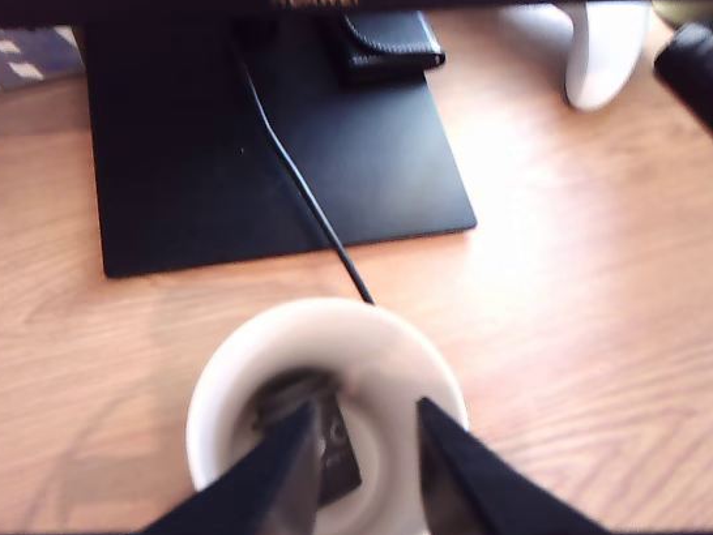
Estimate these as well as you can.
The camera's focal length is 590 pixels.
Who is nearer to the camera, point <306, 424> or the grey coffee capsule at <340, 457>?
Point <306, 424>

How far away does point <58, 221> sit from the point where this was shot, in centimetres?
Roughly 30.6 centimeters

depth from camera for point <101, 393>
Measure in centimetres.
Roughly 26.8 centimeters

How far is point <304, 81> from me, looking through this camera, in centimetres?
Roughly 35.8 centimeters

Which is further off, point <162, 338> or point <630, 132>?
Point <630, 132>

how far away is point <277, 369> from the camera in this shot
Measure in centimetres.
Roughly 24.0 centimeters

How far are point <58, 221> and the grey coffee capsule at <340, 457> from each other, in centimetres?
Roughly 19.3 centimeters

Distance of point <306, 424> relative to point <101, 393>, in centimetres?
Roughly 18.9 centimeters

